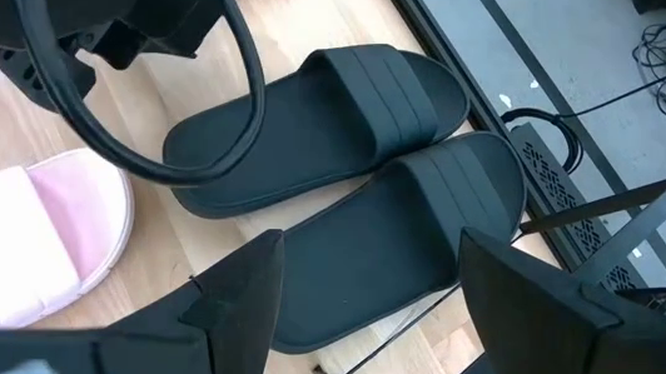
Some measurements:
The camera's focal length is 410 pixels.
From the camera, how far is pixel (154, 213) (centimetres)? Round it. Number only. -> 32
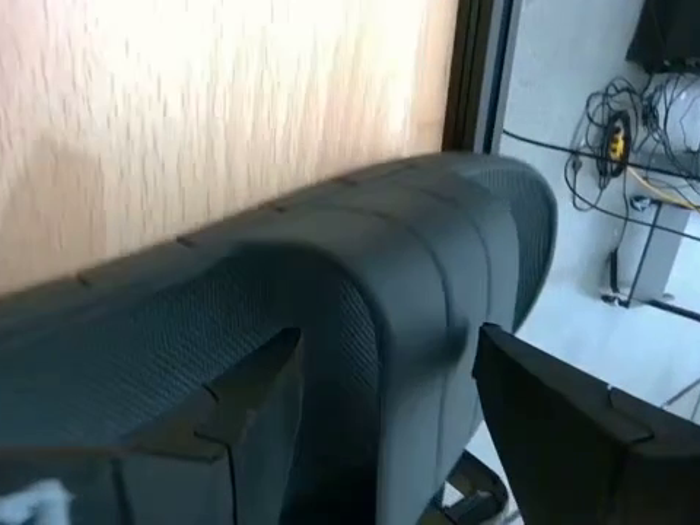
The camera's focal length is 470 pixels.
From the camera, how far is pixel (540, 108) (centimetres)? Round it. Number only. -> 166
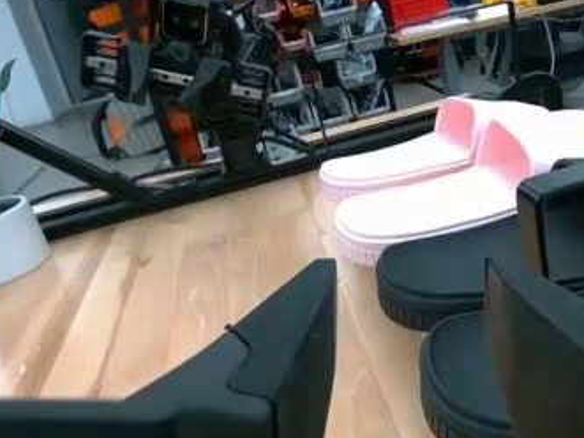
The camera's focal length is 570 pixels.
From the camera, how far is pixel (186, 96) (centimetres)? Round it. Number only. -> 54
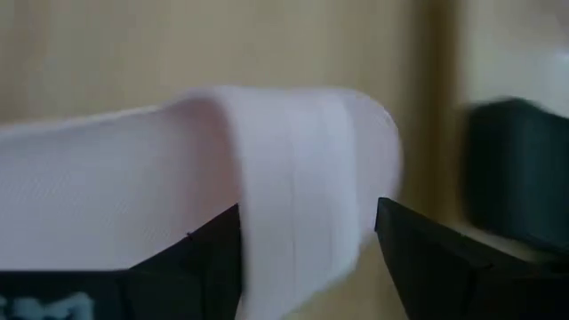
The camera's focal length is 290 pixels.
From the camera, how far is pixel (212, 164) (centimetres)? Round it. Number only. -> 14
